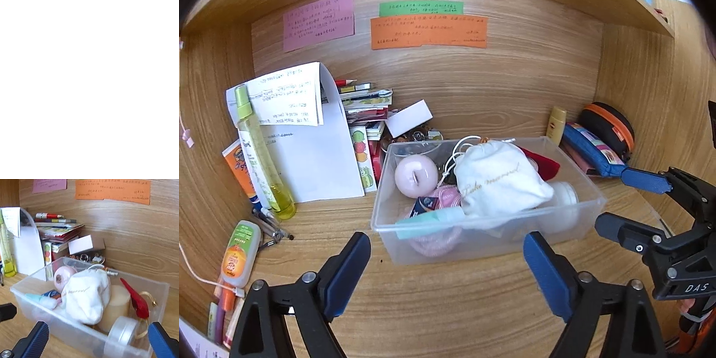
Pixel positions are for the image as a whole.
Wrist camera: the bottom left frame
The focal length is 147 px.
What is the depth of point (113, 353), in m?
0.173
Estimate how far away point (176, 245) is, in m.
0.321
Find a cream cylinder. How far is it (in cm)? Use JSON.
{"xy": [118, 304], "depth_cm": 22.4}
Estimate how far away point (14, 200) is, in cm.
42.4
